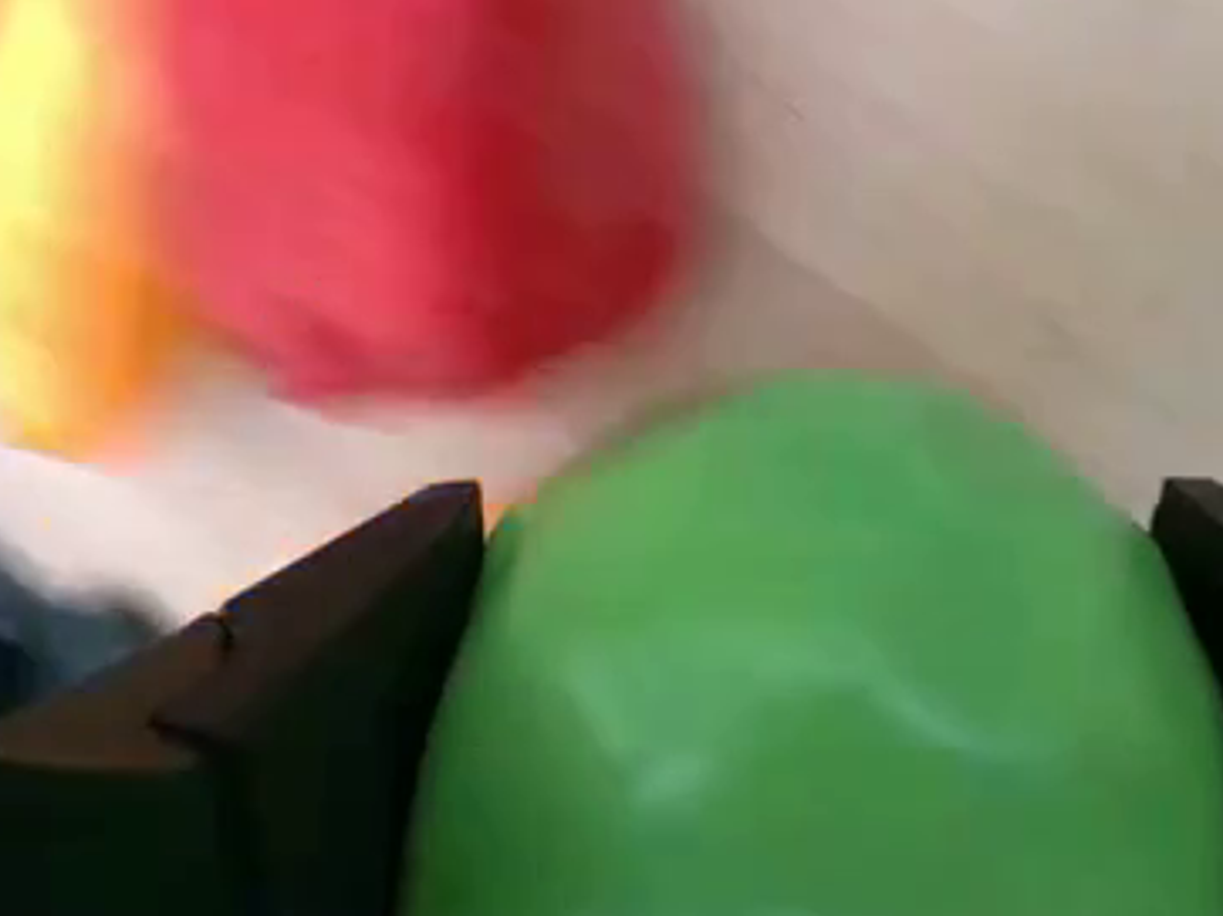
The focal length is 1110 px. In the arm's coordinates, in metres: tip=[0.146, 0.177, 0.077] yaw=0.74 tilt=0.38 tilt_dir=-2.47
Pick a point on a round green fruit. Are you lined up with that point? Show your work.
Round green fruit: pixel (853, 684)
Where the gripper would land: (812, 519)
Error right in the image: about 0.012 m
Error up in the image: about 0.007 m (as if seen from straight overhead; perspective puts the point's pixel below the landing spot)
Image right, in the arm's axes = (cos(yaw), sin(yaw)) = (cos(0.74), sin(0.74)) = (0.738, 0.674)
Image up, in the arm's axes = (-sin(yaw), cos(yaw)) = (-0.674, 0.738)
Move = error right * image right + error up * image up = 0.012 * (0.738, 0.674) + 0.007 * (-0.674, 0.738) = (0.004, 0.013) m
New position = tip + move = (0.146, 0.177) + (0.004, 0.013) = (0.150, 0.190) m
Distance to move = sqrt(0.004^2 + 0.013^2) = 0.014 m
Lined up (within 0.02 m)? 0.014 < 0.02, so yes
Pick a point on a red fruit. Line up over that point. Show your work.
Red fruit: pixel (413, 96)
Where the gripper would land: (812, 519)
Error right in the image: about -0.059 m
Error up in the image: about 0.036 m
Image right, in the arm's axes = (cos(yaw), sin(yaw)) = (cos(0.74), sin(0.74)) = (0.738, 0.674)
Image up, in the arm's axes = (-sin(yaw), cos(yaw)) = (-0.674, 0.738)
Move = error right * image right + error up * image up = -0.059 * (0.738, 0.674) + 0.036 * (-0.674, 0.738) = (-0.068, -0.013) m
New position = tip + move = (0.146, 0.177) + (-0.068, -0.013) = (0.078, 0.164) m
Distance to move = sqrt((-0.068)^2 + (-0.013)^2) = 0.069 m
Lined up before the move (within 0.02 m)? 0.069 >= 0.02, so no
